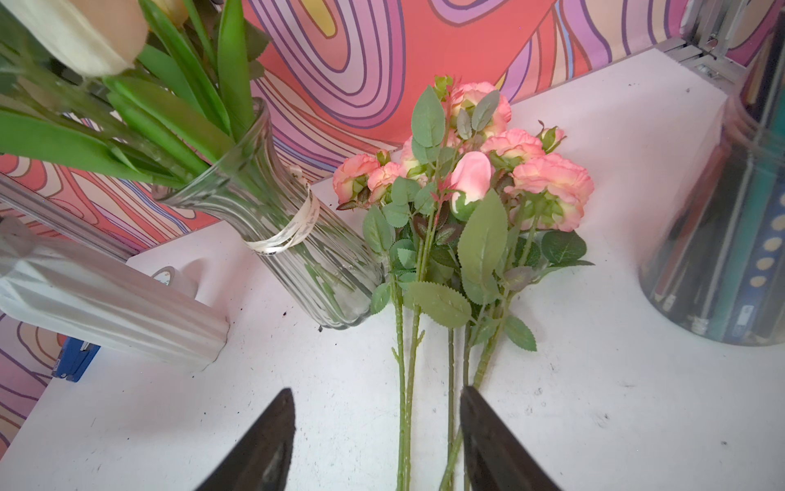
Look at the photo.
<question>Say someone nudges the white vase straight away from the middle of the picture. Would it slide left or right?</question>
<answer>left</answer>
<question>Taking x as the pixel column, increasing rightward, which object would argmax over x return: the white vase or the green leaf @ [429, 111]?</question>
<answer>the green leaf</answer>
<question>Which way, left or right, should a helper shove the green leaf, as seen by the camera, so the gap between it and the gripper shrinks?</question>
<answer>left</answer>
<question>With y growing downward, would a filter keeping objects whose y is smaller than the y of the white vase keep the green leaf?</question>
<answer>yes</answer>
